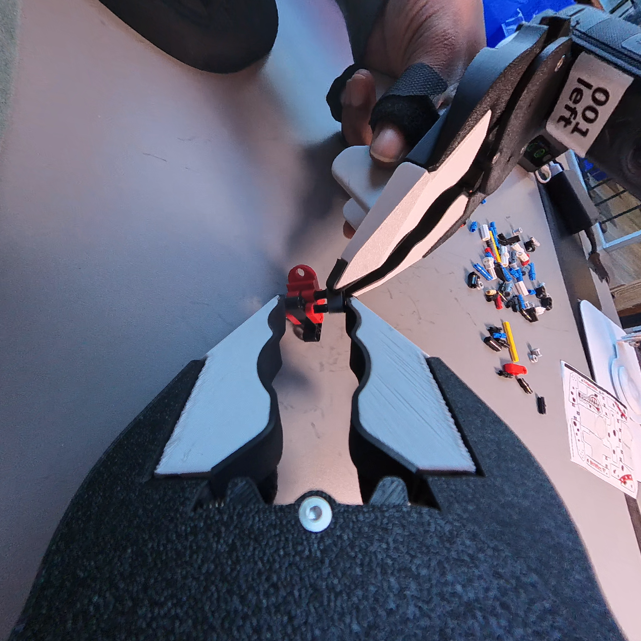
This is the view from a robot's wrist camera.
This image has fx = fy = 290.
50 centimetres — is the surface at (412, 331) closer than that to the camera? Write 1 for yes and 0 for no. 1
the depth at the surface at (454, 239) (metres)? approximately 0.285 metres
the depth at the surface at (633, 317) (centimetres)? approximately 155.4 centimetres
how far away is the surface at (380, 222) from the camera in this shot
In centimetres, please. approximately 13.2 centimetres
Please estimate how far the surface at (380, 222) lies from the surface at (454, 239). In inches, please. approximately 7.4 inches
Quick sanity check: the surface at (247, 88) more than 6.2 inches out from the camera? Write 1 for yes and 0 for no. 1
